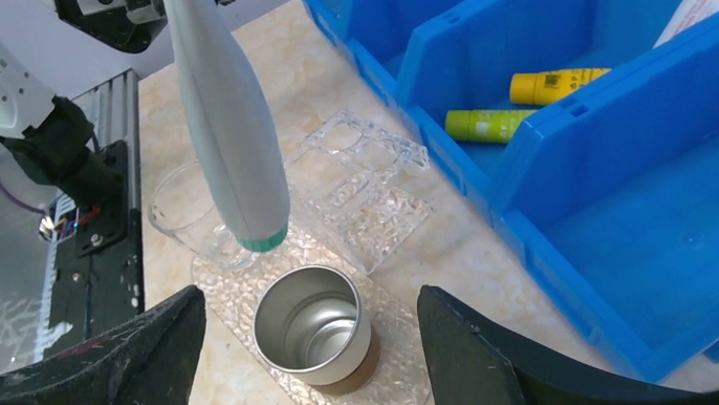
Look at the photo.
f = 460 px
The blue bin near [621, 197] lies roughly 0.325 meters from the fingertips.
From the end effector fingertips to the yellow tube near [540, 88] it is 0.372 meters.
For the fingertips to be even with the pale toothpaste tube near [703, 1], the arm must advance 0.252 meters.
